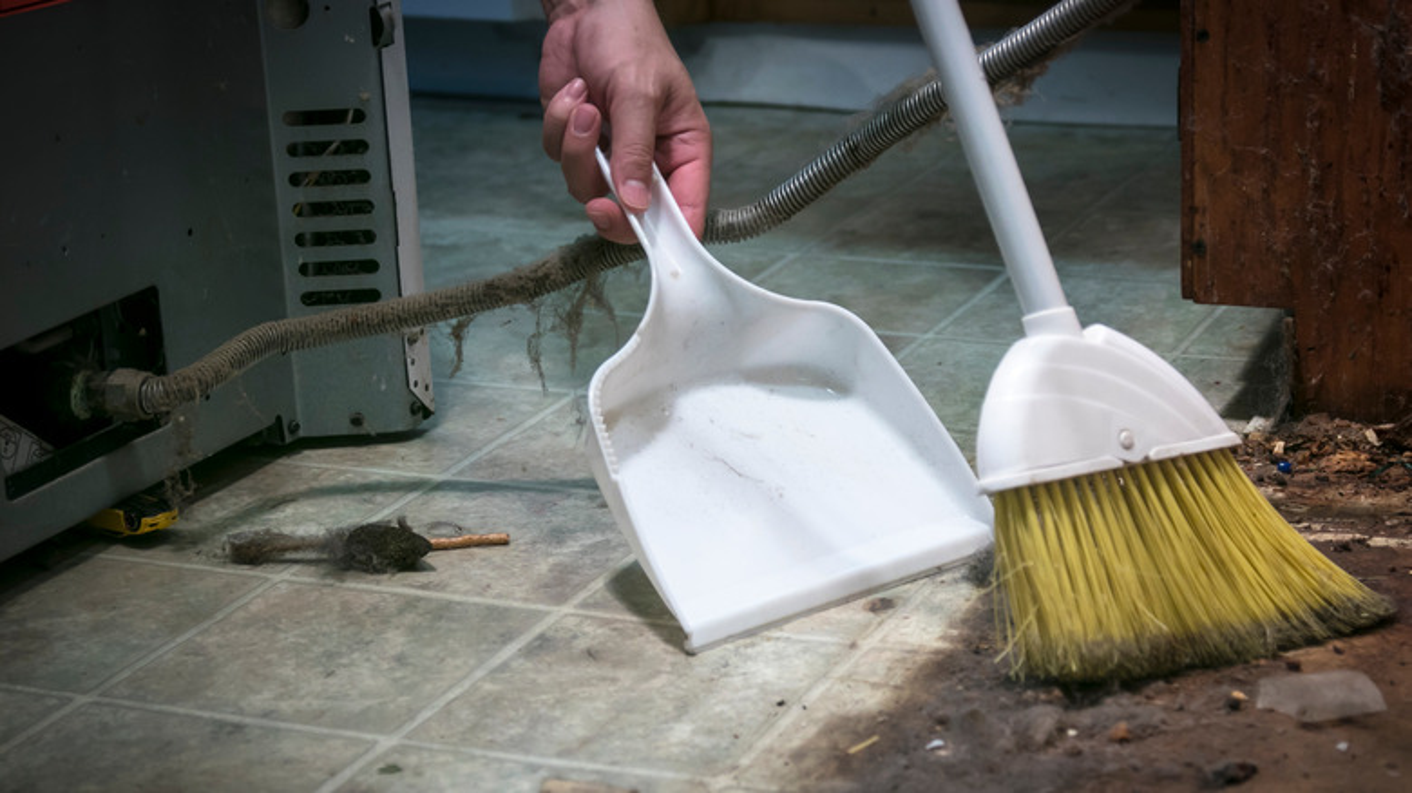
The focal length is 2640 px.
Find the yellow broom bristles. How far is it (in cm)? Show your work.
Position in the image: (1163, 573)
Endpoints: (996, 569), (1391, 605)
Span in pixels = √((1391 − 996)² + (605 − 569)²) = 397 px
Physical span ≈ 22.2 cm
Depth = focal length × physical span / span in pixels = 2640 × 22.2 / 397 = 147.6 cm
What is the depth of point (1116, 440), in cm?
145.7
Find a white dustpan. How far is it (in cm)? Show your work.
Position in the image: (766, 448)
Endpoints: (600, 154), (896, 582)
Span in pixels = √((896 − 600)² + (582 − 154)²) = 520 px
Physical span ≈ 32.7 cm
Depth = focal length × physical span / span in pixels = 2640 × 32.7 / 520 = 166.0 cm
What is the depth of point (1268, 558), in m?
1.500
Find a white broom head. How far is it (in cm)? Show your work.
Position in the image: (1087, 410)
Endpoints: (982, 419), (1208, 402)
Span in pixels = √((1208 − 982)² + (419 − 402)²) = 227 px
Physical span ≈ 12.5 cm
Depth = focal length × physical span / span in pixels = 2640 × 12.5 / 227 = 145.4 cm
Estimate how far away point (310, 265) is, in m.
1.941
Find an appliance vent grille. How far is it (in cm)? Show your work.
Position in the image: (332, 205)
Endpoints: (323, 109), (343, 305)
Span in pixels = √((343 − 323)² + (305 − 109)²) = 197 px
Physical span ≈ 14.4 cm
Depth = focal length × physical span / span in pixels = 2640 × 14.4 / 197 = 193.0 cm
